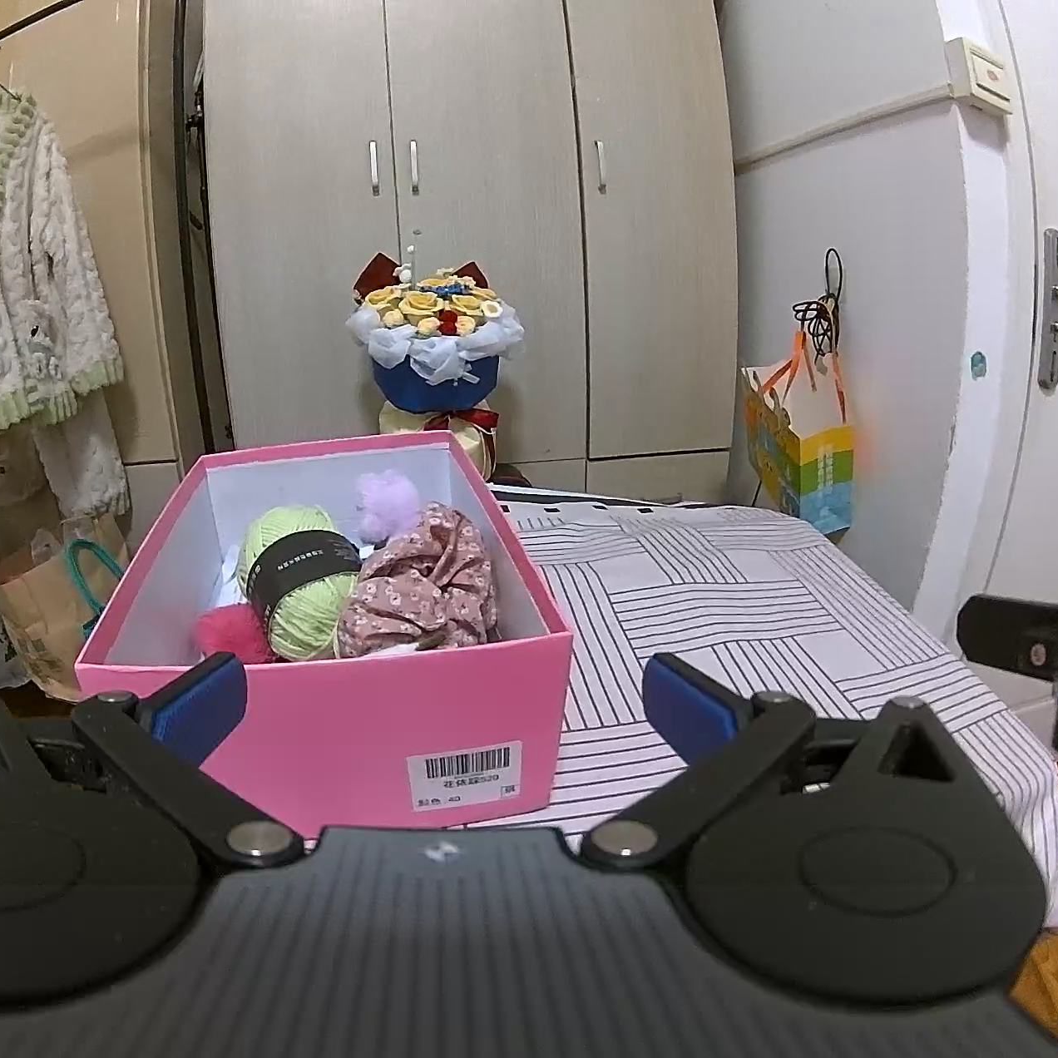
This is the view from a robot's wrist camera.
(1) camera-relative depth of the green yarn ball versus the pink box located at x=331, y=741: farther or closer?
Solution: farther
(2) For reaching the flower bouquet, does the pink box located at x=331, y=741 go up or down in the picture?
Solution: up
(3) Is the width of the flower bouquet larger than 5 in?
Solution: yes
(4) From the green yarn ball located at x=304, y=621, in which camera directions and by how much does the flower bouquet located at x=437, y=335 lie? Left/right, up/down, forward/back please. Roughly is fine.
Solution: 3 in right, 13 in up and 21 in forward
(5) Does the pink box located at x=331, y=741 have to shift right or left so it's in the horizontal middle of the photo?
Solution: right
